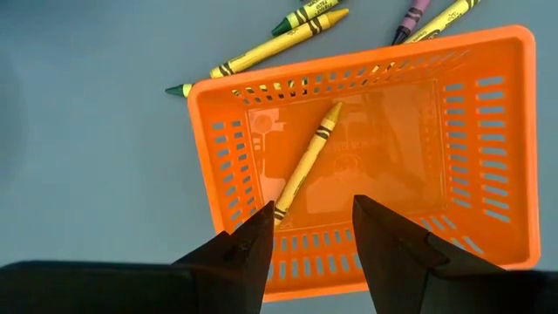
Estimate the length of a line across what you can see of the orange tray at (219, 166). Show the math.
Real span ≈ 14.5 cm
Edges: (206, 190), (536, 145)
Apparent span = √((536 - 206)² + (190 - 145)²) = 333 px
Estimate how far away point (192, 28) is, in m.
0.179
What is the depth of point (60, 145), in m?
0.197
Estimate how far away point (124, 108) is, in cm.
19.0
